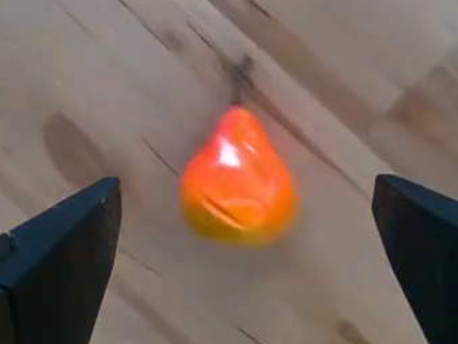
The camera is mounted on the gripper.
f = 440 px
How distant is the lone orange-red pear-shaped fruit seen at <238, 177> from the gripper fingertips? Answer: 5 mm, roughly.
